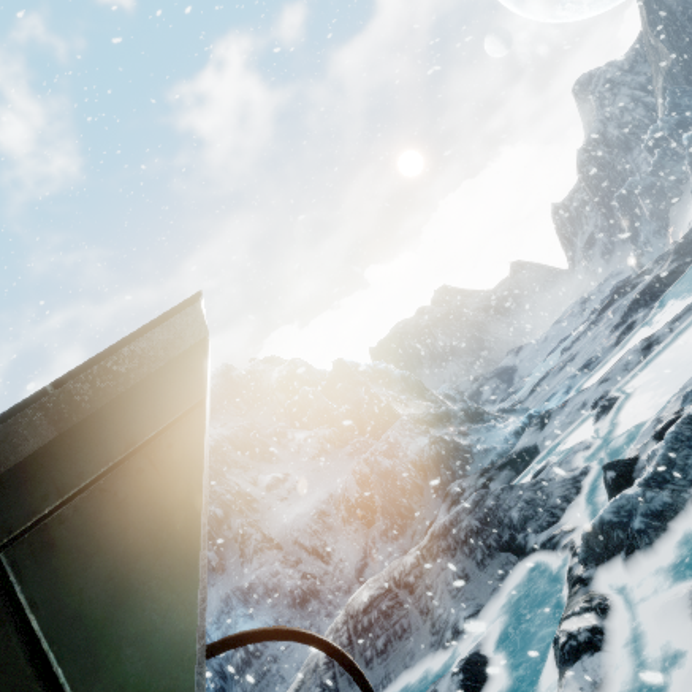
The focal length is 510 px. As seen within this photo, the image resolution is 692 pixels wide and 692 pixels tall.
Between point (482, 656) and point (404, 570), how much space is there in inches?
241

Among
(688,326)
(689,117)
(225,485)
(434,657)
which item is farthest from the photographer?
(689,117)

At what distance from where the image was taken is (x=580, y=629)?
7.15 meters

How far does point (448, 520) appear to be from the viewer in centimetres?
1478

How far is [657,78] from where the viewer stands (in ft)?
176

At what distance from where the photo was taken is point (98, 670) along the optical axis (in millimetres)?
937

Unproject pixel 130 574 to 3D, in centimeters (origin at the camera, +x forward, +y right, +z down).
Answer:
(99, -38, 40)

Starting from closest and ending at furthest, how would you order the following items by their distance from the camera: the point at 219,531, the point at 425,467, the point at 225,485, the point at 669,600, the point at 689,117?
the point at 669,600
the point at 425,467
the point at 219,531
the point at 225,485
the point at 689,117

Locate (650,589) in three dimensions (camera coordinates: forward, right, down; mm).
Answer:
(7210, 4168, 3274)

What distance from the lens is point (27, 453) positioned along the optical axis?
1.04 m

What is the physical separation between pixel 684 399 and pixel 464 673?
22.3 feet

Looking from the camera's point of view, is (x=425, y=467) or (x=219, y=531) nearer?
(x=425, y=467)

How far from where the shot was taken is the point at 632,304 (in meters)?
29.4

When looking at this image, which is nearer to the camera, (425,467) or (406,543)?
(406,543)

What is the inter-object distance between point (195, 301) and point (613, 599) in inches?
341

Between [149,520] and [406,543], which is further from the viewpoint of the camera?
[406,543]

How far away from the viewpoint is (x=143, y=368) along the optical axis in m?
1.08

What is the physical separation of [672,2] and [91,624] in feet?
231

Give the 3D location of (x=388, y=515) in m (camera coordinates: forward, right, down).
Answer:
(27.55, 2.29, 8.57)

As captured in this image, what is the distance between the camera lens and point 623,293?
39.5 meters

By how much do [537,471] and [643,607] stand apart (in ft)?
34.8

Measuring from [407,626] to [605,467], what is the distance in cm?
671

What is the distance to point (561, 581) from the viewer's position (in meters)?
9.98
